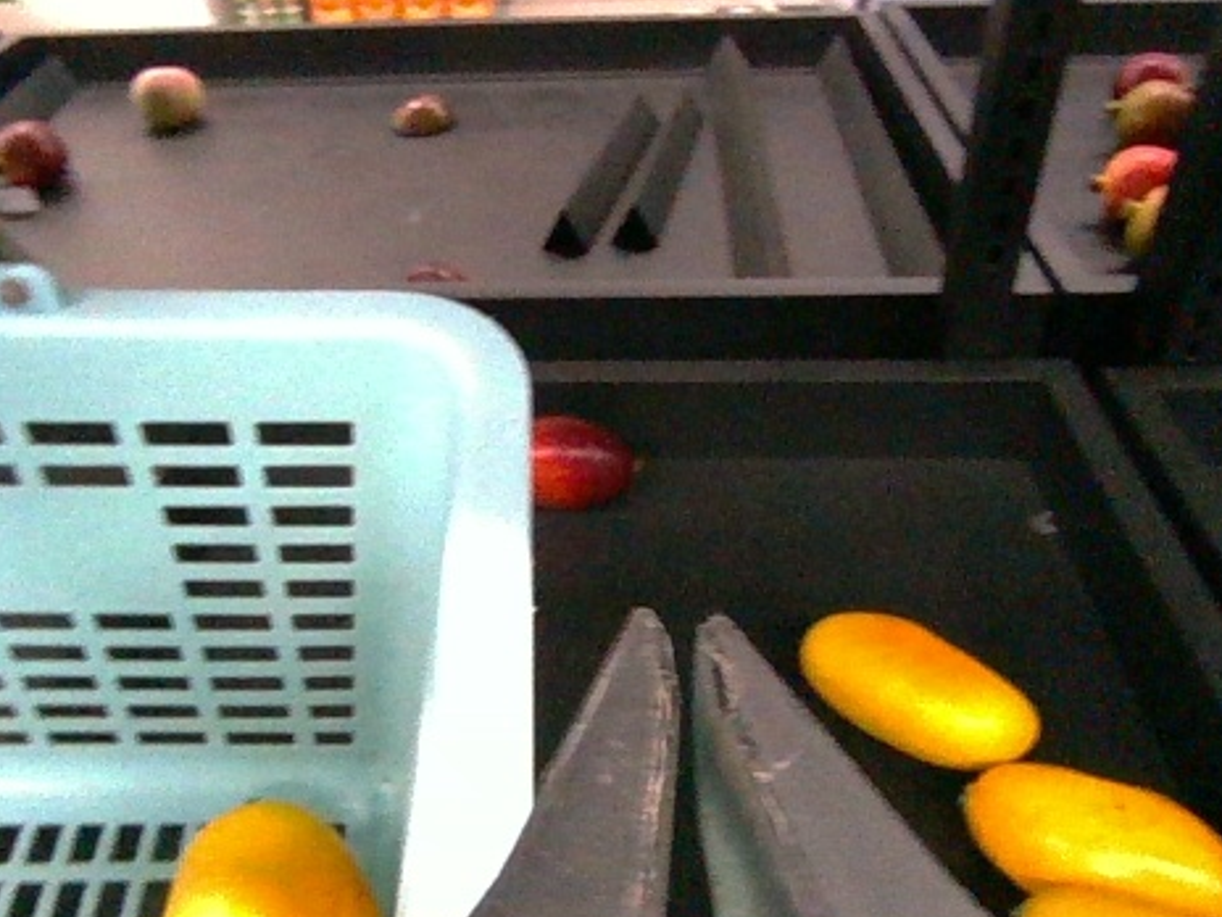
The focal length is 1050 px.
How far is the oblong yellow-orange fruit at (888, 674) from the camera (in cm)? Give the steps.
Actual span ≈ 12.0 cm
Edge pixels: (813, 627), (1018, 756)
Span in pixels = √((1018 - 813)² + (756 - 627)²) = 242 px
Distance from the camera = focal length × actual span / span in pixels = 1050 × 12.0 / 242 = 52.1 cm
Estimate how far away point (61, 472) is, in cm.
29.4
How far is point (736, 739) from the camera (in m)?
0.08
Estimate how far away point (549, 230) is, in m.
1.01
